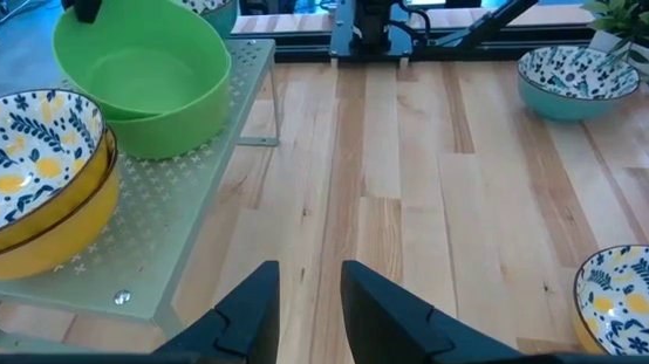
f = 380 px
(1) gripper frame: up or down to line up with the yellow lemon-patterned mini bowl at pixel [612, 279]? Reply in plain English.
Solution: In the gripper's own frame, pointing straight at the yellow lemon-patterned mini bowl at pixel [612, 279] requires the gripper to move down.
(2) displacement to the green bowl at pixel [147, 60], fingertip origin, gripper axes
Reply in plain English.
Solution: The fingertips need to go 0.117 m left, 0.068 m up and 0.233 m forward.
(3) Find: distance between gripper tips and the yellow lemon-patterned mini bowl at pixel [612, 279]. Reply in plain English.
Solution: Looks like 0.320 m.
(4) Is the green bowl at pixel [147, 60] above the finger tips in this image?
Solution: Yes.
